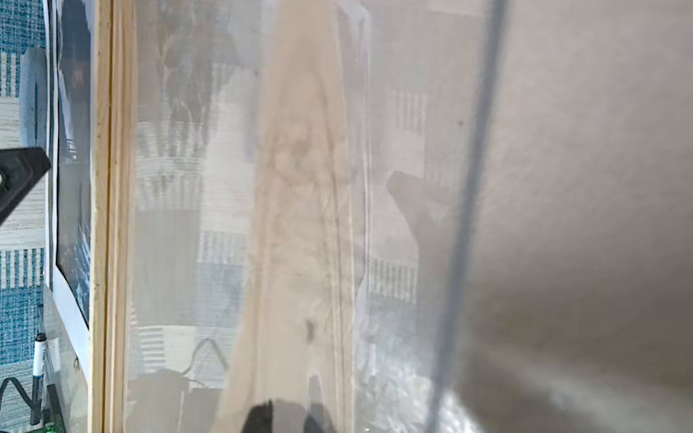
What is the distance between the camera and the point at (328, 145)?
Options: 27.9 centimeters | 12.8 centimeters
12.8 centimeters
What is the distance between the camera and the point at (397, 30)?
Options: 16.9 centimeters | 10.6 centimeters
10.6 centimeters
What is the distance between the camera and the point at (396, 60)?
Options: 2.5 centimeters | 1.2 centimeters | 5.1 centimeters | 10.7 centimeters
10.7 centimeters
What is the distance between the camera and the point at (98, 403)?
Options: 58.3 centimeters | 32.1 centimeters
32.1 centimeters
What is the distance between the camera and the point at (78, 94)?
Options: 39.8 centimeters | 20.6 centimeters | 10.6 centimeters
39.8 centimeters
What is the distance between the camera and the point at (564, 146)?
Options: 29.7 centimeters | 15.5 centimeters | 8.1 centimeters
8.1 centimeters
